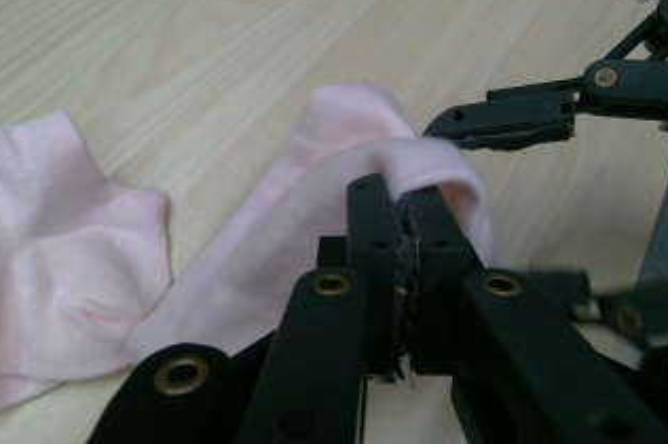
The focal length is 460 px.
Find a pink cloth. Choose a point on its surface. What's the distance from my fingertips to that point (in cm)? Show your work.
Where the fingertips would meet: at (388, 220), depth ≈ 11.4 cm
Pink cloth: at (36, 273), depth ≈ 15.8 cm
Ahead = object depth - fingertip depth = 15.8 - 11.4 = 4.4 cm
Right of the fingertips ≈ -11.8 cm
Down from the fingertips ≈ 2.1 cm
Distance = √(ahead² + right² + down²) = √(4.4² + (-11.8)² + 2.1²) = 12.8 cm
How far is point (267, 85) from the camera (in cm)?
23.2
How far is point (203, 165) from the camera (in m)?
0.21
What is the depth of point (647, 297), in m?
0.09
